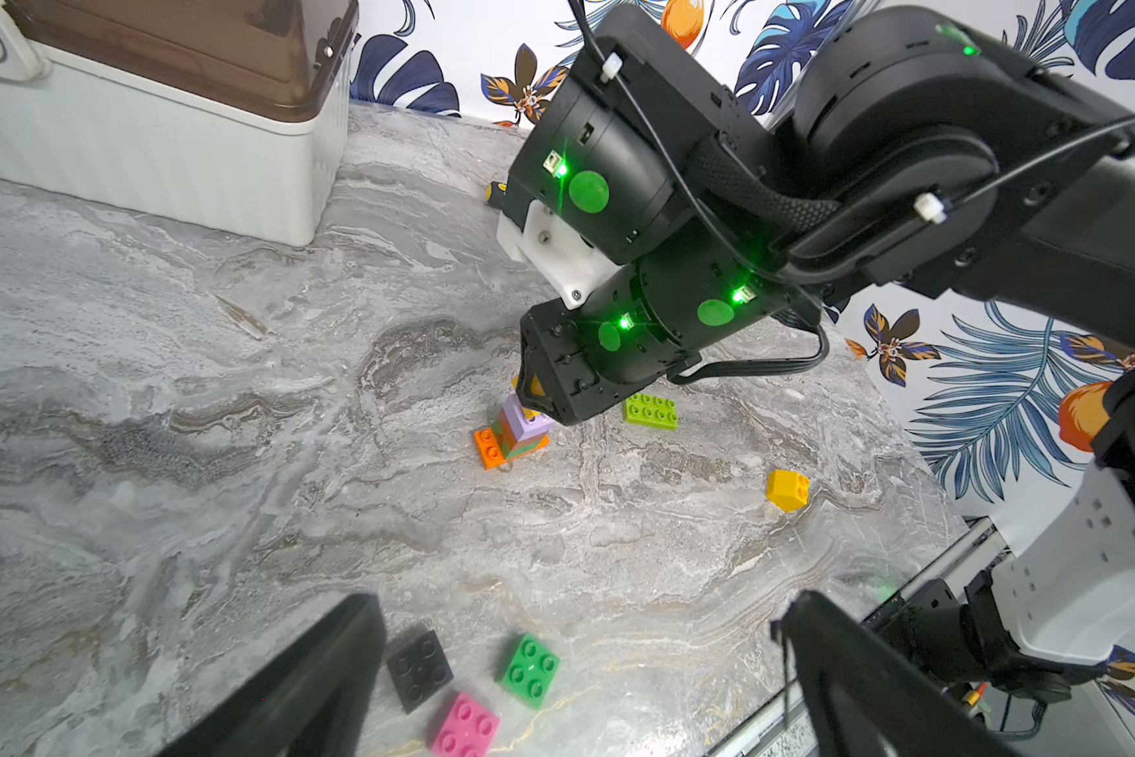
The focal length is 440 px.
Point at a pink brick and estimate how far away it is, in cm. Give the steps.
Pixel: (460, 745)
Edges: (443, 724), (488, 748)
Size in pixels = √((488 − 443)² + (748 − 724)²) = 51 px
Physical size ≈ 3.2 cm
Depth = focal length × physical size / size in pixels = 440 × 3.2 / 51 = 27.6 cm
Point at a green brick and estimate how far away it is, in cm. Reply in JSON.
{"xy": [534, 666], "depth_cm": 30.6}
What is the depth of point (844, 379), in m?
0.679
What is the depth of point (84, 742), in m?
0.224
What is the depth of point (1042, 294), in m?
0.171
